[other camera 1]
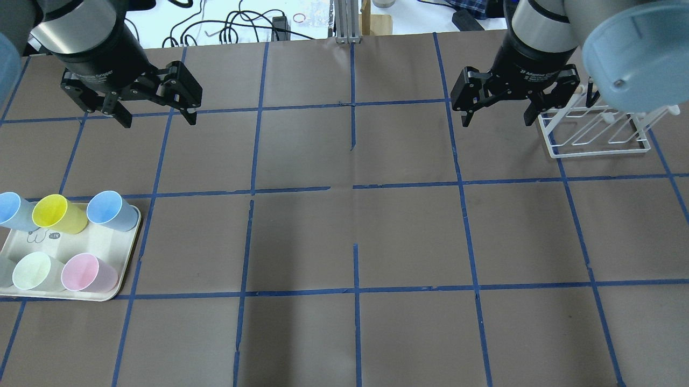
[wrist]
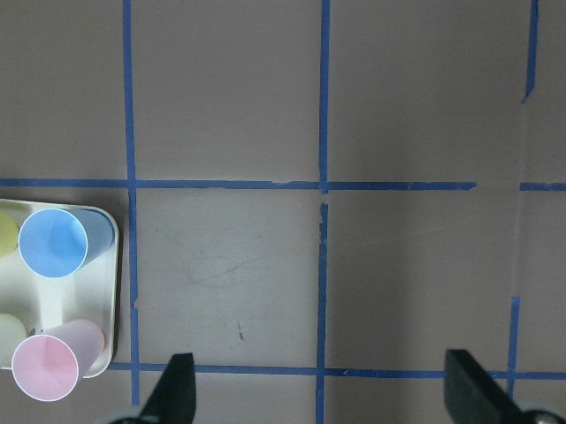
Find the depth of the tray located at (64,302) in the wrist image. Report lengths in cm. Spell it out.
fifty-three centimetres
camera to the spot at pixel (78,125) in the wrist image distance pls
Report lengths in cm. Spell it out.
fifty-one centimetres
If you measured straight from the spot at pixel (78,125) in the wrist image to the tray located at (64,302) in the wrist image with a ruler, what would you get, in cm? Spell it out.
twenty-three centimetres
